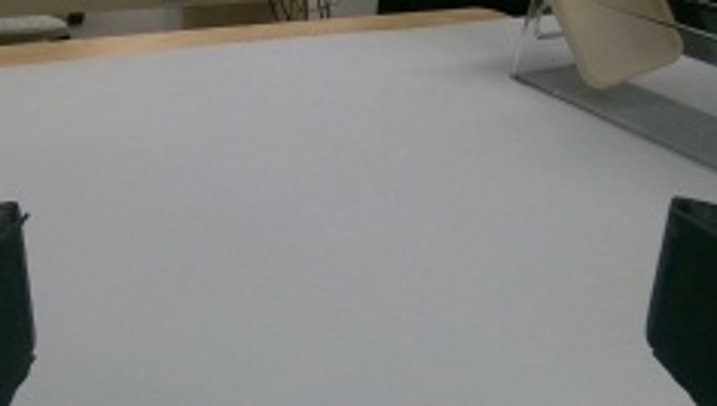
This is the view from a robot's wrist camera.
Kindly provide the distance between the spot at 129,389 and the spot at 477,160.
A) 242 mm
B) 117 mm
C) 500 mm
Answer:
A)
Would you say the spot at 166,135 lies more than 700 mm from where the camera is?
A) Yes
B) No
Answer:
B)
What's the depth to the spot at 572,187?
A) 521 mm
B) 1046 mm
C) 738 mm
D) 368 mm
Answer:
D)
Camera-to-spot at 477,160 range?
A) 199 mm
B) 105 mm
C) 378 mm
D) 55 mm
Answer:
C)
